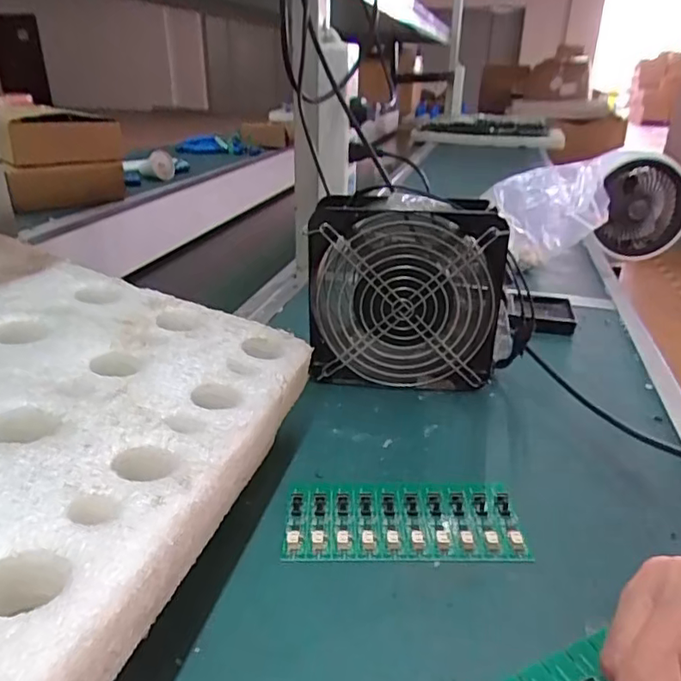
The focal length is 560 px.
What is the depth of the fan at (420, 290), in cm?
46.2
